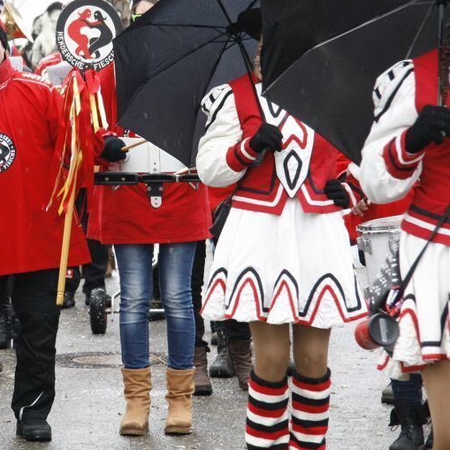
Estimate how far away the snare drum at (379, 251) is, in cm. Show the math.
Endpoints: (370, 220), (370, 286)
True size ≈ 30.8 cm
Size in the image = 286 - 220 = 66 px
Focal length ≈ 2520 px
Distance = focal length * true size / size in the image = 2520 * 30.8 / 66 = 1176.0 cm
